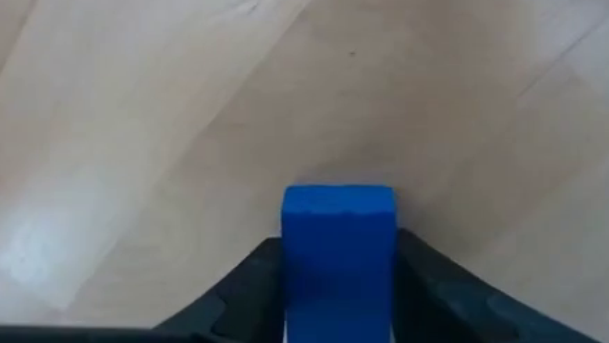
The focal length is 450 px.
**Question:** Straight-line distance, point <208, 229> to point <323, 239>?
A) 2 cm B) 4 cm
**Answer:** B

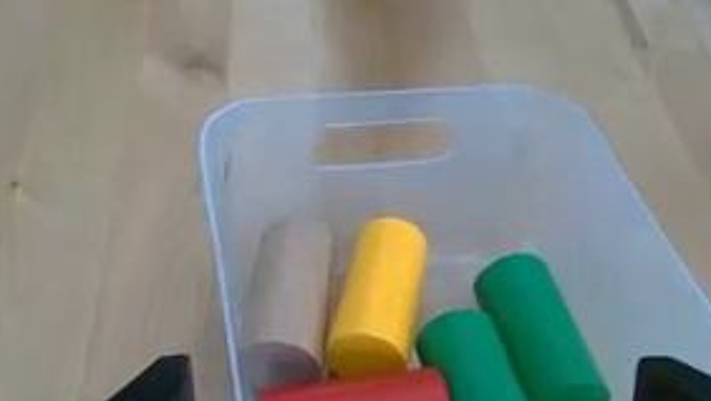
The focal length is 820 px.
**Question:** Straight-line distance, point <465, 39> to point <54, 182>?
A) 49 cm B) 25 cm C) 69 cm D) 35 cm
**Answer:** B

